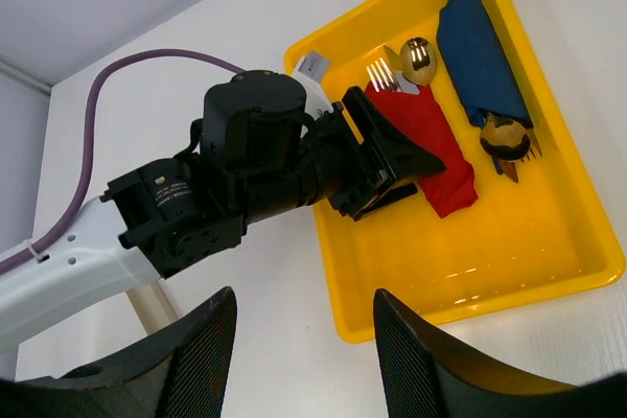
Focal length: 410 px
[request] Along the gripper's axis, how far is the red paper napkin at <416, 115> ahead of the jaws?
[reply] 0.319 m
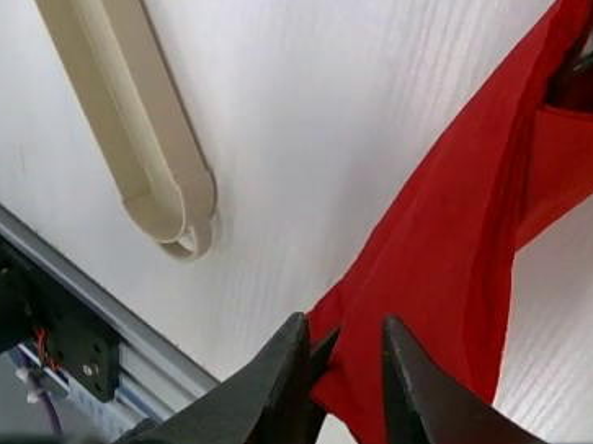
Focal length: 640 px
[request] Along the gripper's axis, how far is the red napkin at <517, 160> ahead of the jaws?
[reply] 0.037 m
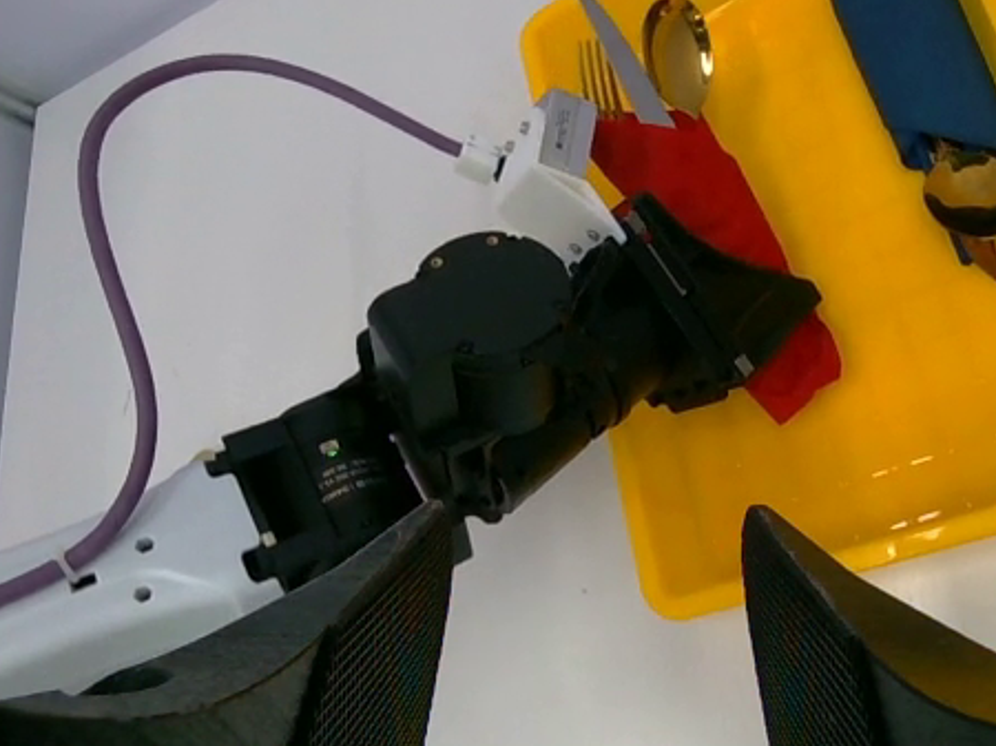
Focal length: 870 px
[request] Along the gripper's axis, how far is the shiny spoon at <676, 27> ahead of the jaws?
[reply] 0.353 m
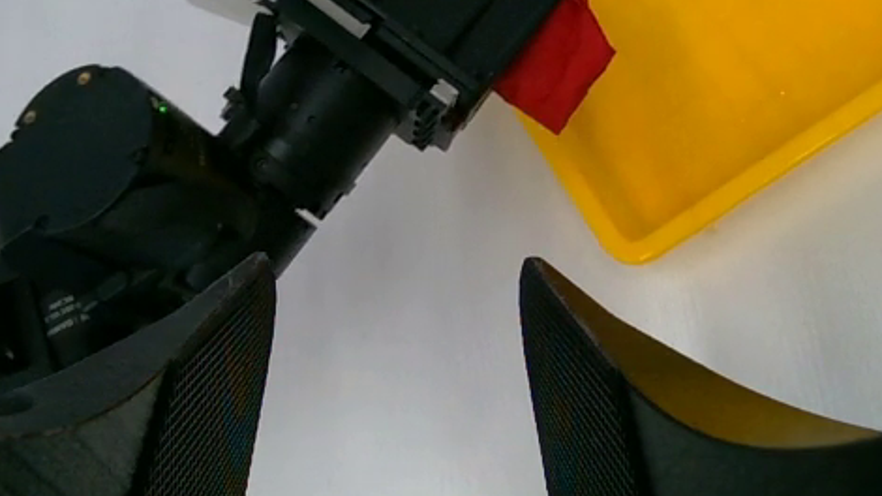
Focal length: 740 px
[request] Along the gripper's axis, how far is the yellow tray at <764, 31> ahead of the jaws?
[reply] 0.258 m
